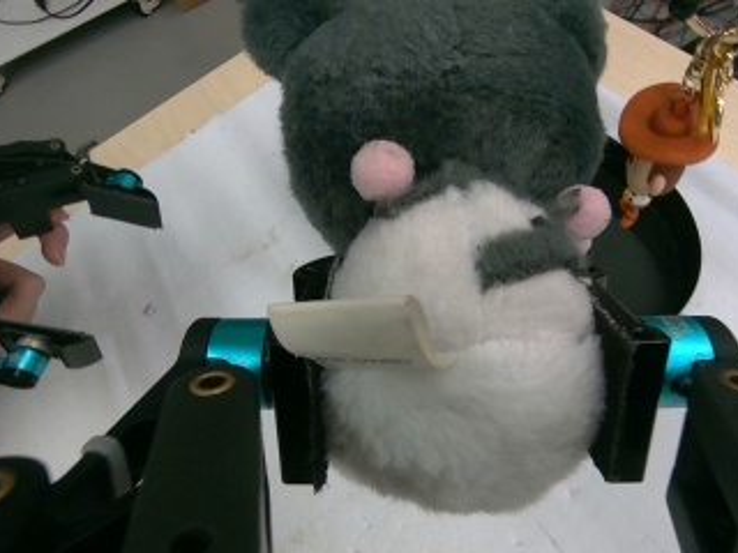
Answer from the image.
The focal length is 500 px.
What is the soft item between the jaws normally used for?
It is normally used for cuddling, play or decoration.

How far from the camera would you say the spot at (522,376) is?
approximately 0.066 metres

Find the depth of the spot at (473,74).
approximately 0.068 metres

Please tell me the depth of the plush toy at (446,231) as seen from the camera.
approximately 0.065 metres

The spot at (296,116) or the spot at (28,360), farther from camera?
the spot at (28,360)

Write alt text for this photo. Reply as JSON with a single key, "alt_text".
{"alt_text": "A robot gripper holding a grey and white plush toy above a table with a white covering"}

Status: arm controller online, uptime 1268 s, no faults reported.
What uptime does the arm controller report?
1268 s

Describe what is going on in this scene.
A black gripper with teal parts is holding a fluffy grey and white stuffed toy by its white end. Behind it, a small figure with an orange hat and a gold chain is near a round black dish. On the left, part of a hand can be seen beside another black and teal gripper.

